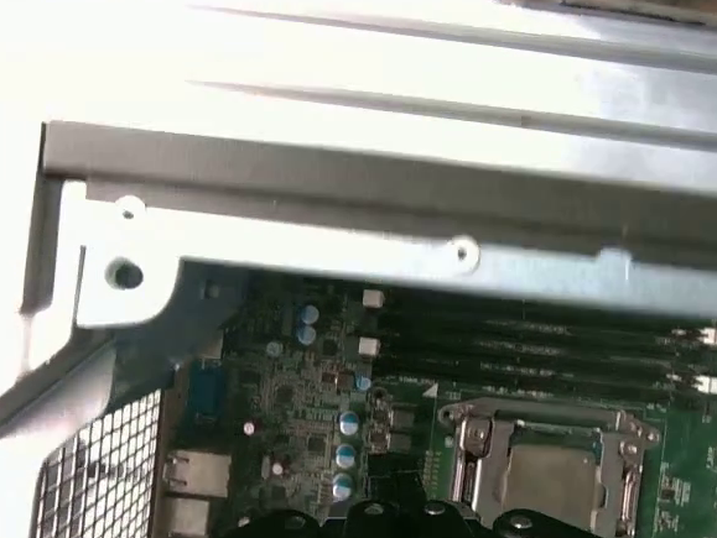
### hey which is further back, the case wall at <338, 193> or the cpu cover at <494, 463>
The cpu cover

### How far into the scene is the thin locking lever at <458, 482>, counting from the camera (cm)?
Approx. 21.4 cm

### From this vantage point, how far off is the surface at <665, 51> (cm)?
Approx. 25.0 cm

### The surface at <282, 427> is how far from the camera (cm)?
Approx. 21.9 cm

